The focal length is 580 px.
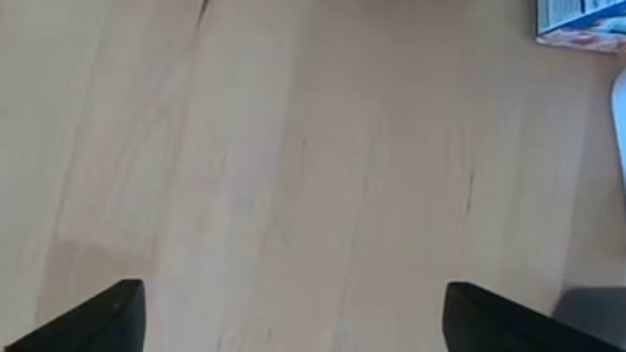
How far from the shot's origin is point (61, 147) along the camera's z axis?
23.9cm

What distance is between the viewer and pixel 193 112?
26.6cm

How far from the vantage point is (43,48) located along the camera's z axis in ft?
0.79

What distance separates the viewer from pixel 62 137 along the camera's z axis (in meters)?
0.24

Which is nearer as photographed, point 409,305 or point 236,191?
point 236,191

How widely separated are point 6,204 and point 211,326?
10.6 cm

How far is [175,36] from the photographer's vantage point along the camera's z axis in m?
0.27

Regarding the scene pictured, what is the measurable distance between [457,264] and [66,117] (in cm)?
21.5

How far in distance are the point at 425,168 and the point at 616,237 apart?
0.472ft

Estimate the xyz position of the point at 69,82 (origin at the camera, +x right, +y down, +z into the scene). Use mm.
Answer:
(-106, -41, 243)

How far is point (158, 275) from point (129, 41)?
10.6 centimetres

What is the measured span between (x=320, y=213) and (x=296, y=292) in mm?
41

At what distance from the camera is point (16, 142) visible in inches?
9.13

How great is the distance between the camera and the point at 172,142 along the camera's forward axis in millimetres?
260

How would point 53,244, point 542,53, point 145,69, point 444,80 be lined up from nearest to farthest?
1. point 53,244
2. point 145,69
3. point 444,80
4. point 542,53

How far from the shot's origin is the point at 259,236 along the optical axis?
27.5 centimetres

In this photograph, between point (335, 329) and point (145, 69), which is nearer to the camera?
point (145, 69)

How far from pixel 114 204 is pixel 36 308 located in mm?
55

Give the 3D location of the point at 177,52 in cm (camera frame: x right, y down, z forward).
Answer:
(-6.3, -5.7, 26.5)

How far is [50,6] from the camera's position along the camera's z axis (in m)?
0.24

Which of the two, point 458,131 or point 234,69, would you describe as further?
point 458,131

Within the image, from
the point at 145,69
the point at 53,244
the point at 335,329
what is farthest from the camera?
the point at 335,329

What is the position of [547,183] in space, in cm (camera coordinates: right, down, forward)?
(13.5, 0.5, 35.3)
